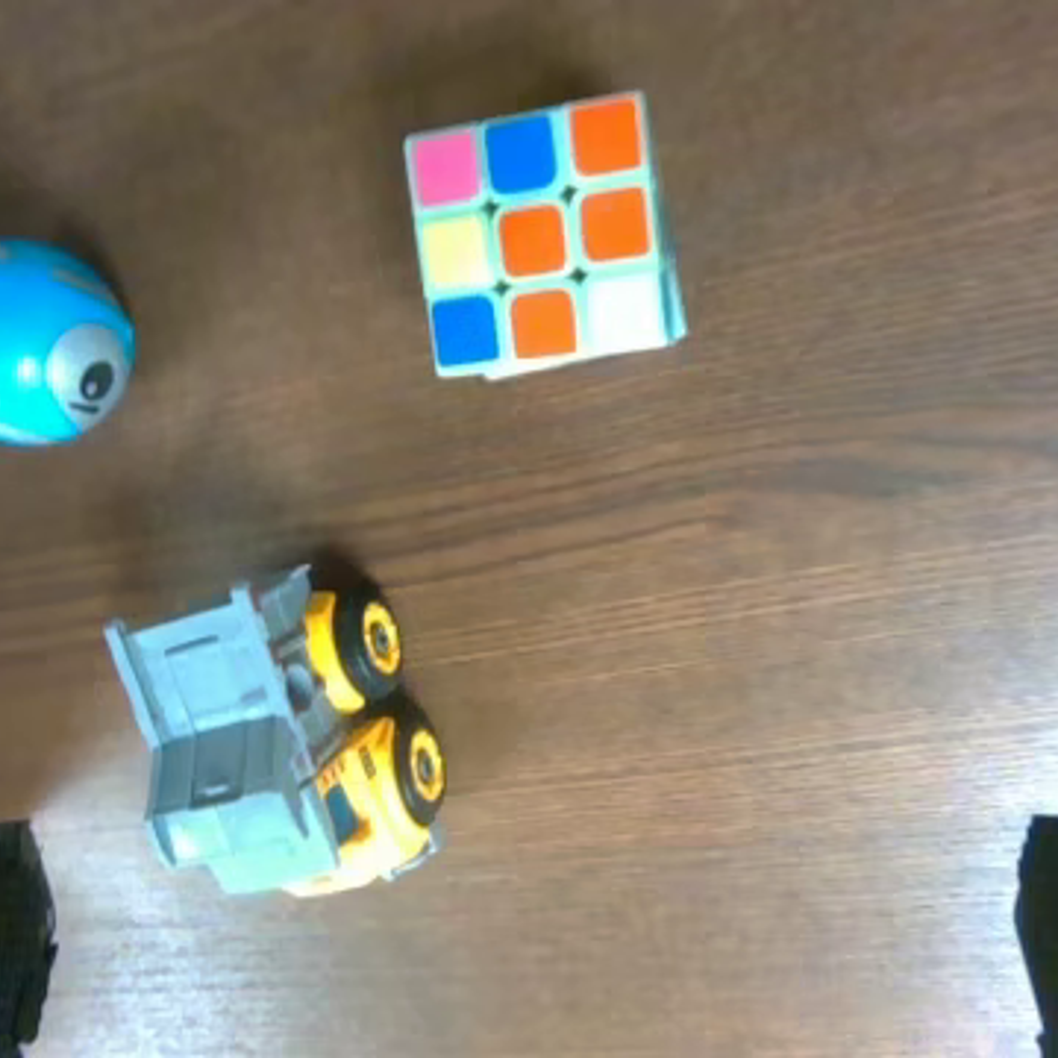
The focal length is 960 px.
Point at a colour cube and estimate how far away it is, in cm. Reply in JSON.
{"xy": [539, 233], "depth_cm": 21.7}
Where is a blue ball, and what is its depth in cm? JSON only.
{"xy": [19, 321], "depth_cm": 25.9}
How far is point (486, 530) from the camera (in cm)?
29.4
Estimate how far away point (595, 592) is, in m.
0.290
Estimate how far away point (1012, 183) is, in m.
0.244
